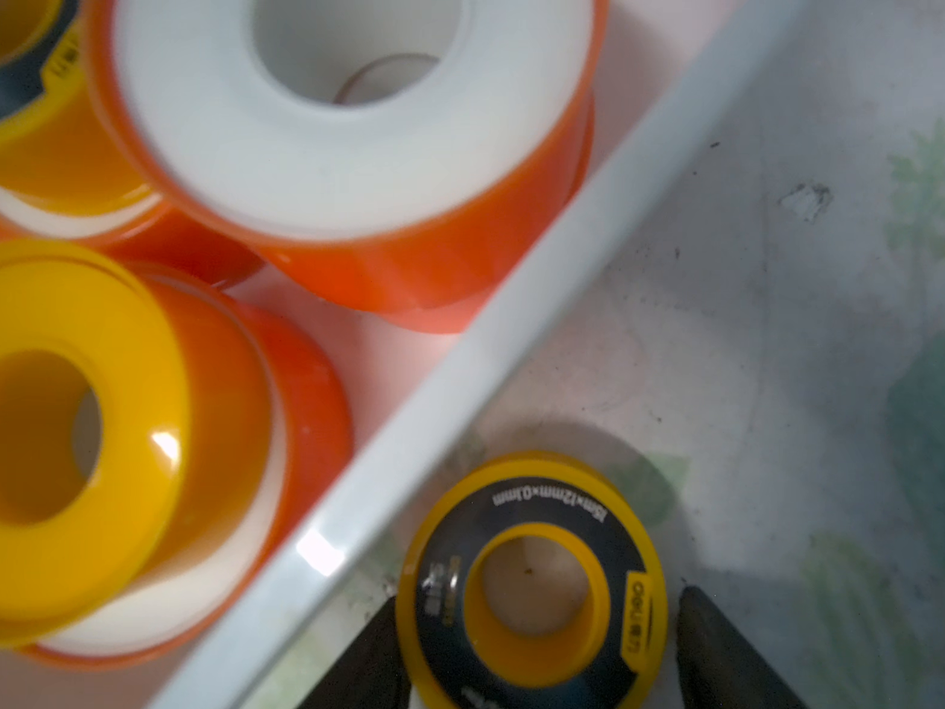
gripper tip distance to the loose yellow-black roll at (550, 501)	3 centimetres
